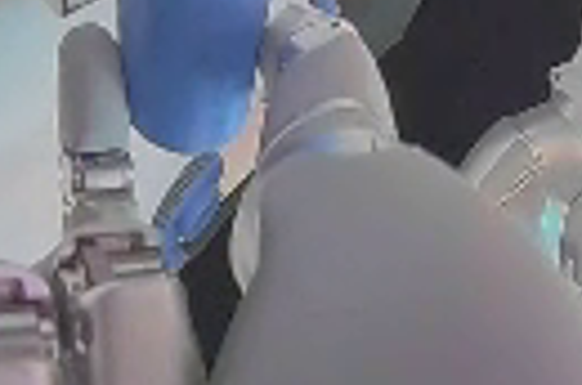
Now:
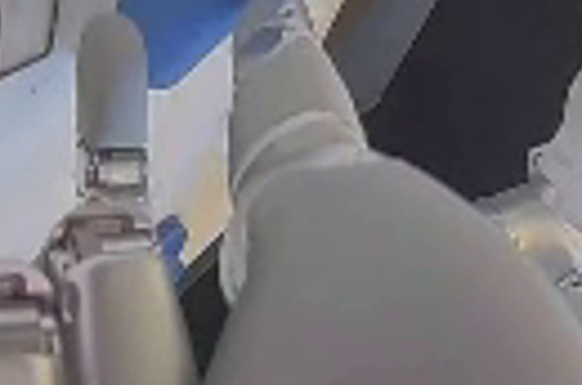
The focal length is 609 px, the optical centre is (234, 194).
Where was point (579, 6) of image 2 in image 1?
out of view
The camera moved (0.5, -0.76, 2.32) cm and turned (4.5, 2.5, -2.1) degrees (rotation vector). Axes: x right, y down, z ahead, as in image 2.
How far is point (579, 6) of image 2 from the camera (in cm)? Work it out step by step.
In image 1: out of view, so can't triangulate
Estimated depth ≈ 64.5 cm
